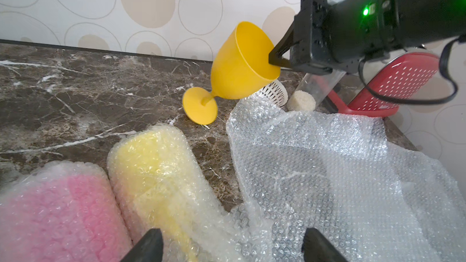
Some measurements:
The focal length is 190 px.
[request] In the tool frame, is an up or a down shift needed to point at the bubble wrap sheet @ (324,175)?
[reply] down
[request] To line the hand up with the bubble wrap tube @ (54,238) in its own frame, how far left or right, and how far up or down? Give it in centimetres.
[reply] left: 13.3 centimetres, then down: 4.6 centimetres
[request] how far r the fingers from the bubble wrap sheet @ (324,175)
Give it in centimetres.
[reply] 35.2 centimetres
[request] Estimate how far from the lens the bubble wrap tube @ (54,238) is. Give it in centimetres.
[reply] 14.5 centimetres
